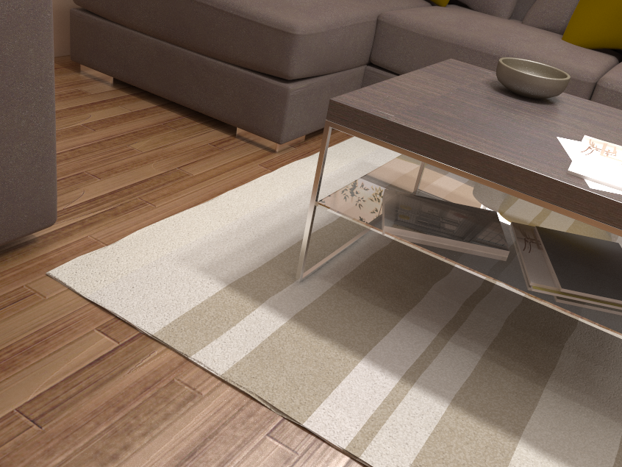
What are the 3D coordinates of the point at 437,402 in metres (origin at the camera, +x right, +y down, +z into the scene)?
(0.30, 0.40, 1.54)

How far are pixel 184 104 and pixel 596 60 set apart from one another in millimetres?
1793

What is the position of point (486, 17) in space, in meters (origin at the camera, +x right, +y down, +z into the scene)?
(0.86, -1.06, 3.23)

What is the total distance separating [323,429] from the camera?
1.41 metres

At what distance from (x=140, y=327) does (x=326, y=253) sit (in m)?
0.69

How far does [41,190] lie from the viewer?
1.74 metres

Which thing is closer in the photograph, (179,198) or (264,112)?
(179,198)

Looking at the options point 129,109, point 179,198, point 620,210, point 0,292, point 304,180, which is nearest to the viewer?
point 620,210

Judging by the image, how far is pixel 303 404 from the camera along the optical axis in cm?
147

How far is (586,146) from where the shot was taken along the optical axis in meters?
1.64

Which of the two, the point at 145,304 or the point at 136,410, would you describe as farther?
the point at 145,304

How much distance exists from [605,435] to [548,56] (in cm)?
169

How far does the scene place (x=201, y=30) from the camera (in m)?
2.72

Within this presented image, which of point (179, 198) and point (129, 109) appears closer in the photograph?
point (179, 198)

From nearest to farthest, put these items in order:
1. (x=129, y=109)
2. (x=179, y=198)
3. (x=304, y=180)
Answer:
(x=179, y=198) < (x=304, y=180) < (x=129, y=109)

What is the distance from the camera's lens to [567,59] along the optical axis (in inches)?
107

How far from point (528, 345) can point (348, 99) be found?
85cm

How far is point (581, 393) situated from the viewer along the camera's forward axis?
5.48 ft

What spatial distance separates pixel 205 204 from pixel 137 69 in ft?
3.54

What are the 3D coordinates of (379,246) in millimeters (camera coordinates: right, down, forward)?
(227, 42, 2176)

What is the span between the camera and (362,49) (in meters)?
2.97

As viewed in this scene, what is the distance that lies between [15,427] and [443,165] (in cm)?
108

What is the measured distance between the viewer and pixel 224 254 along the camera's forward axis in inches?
77.4
